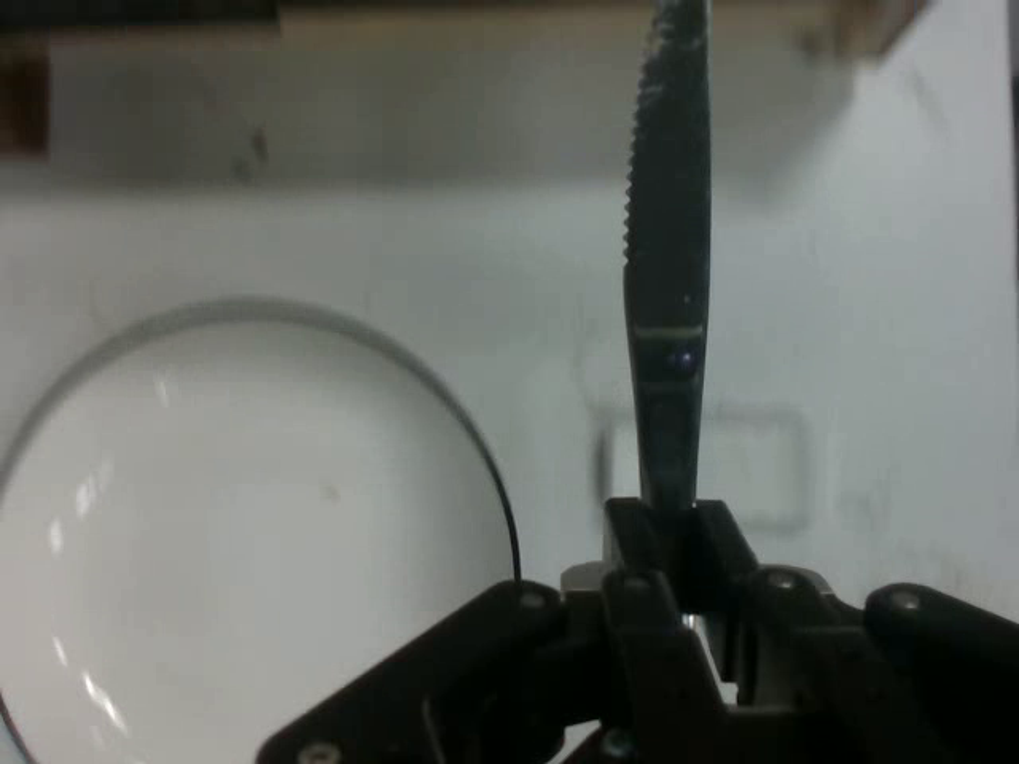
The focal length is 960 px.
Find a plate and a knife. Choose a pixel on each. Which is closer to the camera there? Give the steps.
Plate: pixel (238, 540), depth ≈ 33.4 cm
Knife: pixel (666, 319), depth ≈ 16.6 cm
Compare the depths: 16.6 < 33.4
Closer to the camera: knife
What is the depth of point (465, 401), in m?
0.339
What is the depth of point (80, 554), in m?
0.333
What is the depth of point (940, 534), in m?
0.329
